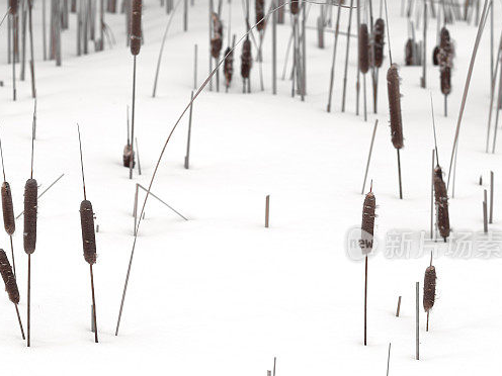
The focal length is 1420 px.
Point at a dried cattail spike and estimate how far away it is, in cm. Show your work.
Location: (395, 106)
Opposite edges: (392, 65), (398, 149)
Span in the image = sqrt((398 - 392)^2 + (149 - 65)^2) = 84 px
True span: about 18.0 cm
Depth = focal length * true span / span in the image = 1420 * 18.0 / 84 = 304.3 cm
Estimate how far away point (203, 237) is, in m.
3.073
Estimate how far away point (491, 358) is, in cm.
258.7
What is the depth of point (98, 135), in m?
3.676
